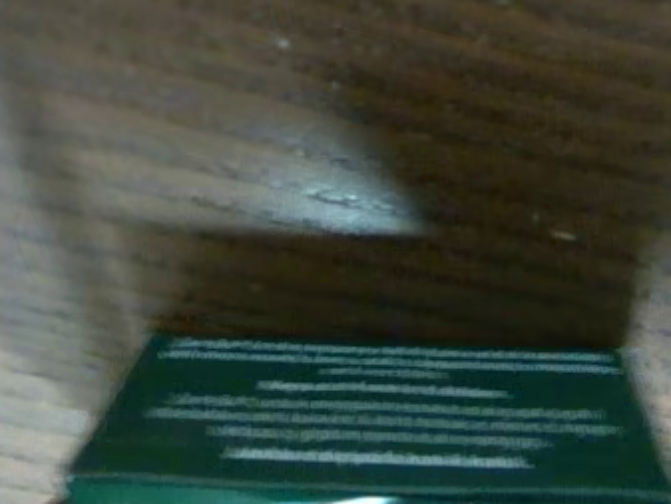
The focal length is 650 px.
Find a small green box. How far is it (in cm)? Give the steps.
Pixel: (313, 479)
Edge pixels: (70, 476), (664, 476)
Size in the image = 664 - 70 = 594 px
Real size ≈ 5.9 cm
Depth = focal length × real size / size in the image = 650 × 5.9 / 594 = 6.5 cm
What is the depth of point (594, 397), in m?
0.076
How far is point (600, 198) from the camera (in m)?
0.075
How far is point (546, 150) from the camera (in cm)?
7.2
